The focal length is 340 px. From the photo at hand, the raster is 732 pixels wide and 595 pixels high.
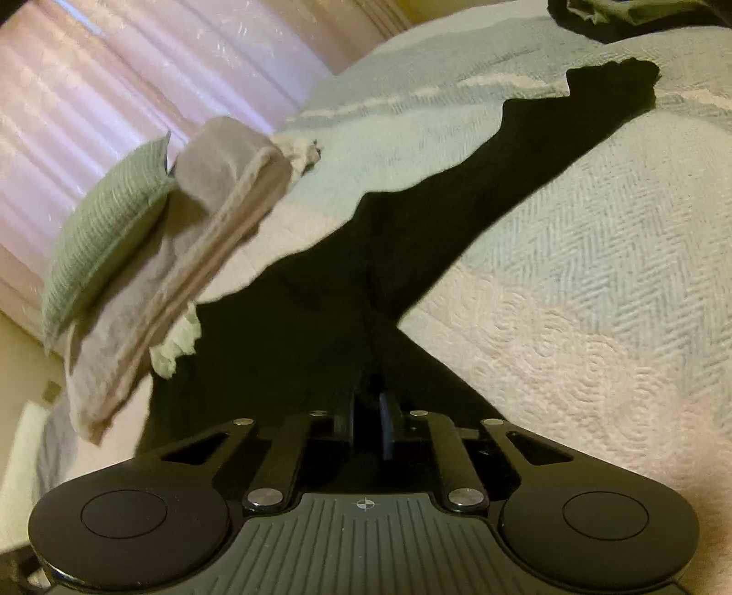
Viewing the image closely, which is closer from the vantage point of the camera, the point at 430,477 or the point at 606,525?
the point at 606,525

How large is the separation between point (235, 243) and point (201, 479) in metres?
0.483

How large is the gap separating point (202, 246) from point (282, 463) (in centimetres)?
50.5

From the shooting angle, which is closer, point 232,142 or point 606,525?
point 606,525

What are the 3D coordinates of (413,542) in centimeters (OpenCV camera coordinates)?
(0.9, 3.6, 4.5)

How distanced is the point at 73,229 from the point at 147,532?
692 millimetres

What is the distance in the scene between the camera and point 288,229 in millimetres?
377

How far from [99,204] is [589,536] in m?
0.702

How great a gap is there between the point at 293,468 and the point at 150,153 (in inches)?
27.87

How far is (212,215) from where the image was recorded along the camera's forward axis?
0.501 meters

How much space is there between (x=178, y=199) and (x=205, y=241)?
0.345 ft

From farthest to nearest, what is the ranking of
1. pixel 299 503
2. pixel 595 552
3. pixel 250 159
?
pixel 250 159 > pixel 299 503 > pixel 595 552

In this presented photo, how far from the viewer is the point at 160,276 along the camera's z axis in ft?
1.674

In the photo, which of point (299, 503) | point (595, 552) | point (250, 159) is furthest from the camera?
point (250, 159)

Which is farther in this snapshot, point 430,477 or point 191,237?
point 191,237

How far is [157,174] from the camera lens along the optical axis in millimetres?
472

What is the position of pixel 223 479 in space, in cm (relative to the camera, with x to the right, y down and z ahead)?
(-2.9, 3.5, 6.1)

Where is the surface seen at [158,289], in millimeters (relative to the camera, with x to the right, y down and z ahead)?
(-347, -43, 510)

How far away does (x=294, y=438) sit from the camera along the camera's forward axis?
80 millimetres

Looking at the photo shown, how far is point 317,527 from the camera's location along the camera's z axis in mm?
48

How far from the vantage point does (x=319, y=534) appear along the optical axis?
0.047 meters

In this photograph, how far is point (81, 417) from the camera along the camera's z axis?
48.5cm

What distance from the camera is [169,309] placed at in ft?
1.636
